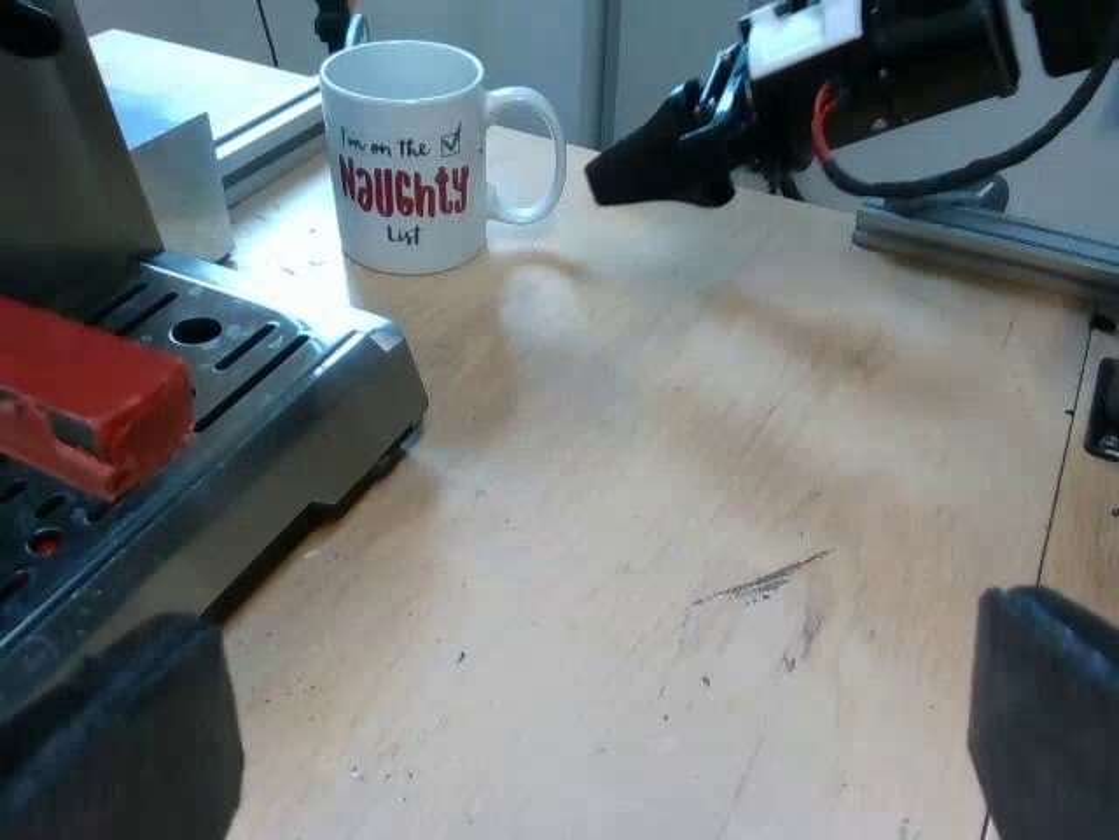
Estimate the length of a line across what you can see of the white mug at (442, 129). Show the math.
Actual size ≈ 11.8 cm
Opposite edges: (431, 43), (461, 263)
Size in pixels = √((461 - 431)² + (263 - 43)²) = 222 px
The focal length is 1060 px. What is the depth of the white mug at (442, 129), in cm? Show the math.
Distance = focal length · actual size / size in pixels = 1060 · 11.8 / 222 = 56.3 cm
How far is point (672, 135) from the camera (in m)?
0.480
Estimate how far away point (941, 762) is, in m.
0.347
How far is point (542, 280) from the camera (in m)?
0.566
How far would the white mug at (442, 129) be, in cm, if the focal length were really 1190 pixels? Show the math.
Distance = focal length · actual size / size in pixels = 1190 · 11.8 / 222 = 63.3 cm
